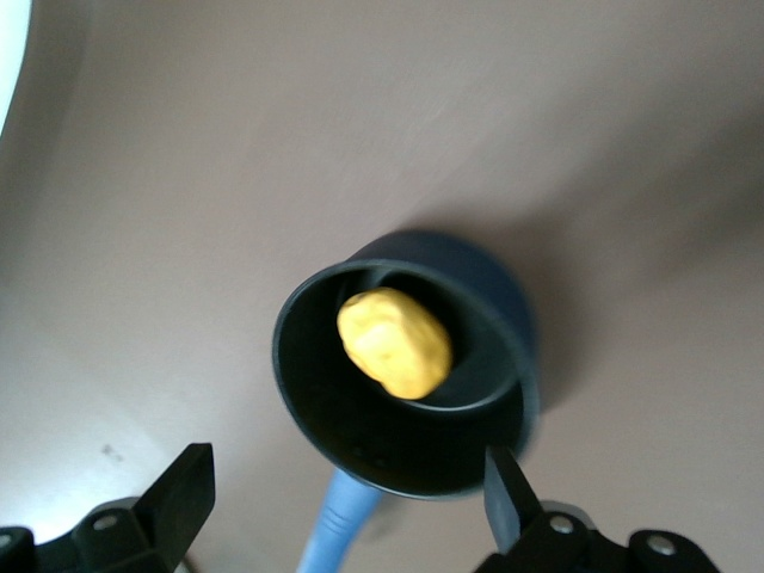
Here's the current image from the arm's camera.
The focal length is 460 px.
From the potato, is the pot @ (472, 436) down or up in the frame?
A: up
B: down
B: down
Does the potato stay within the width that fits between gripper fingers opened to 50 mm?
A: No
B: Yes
A: No
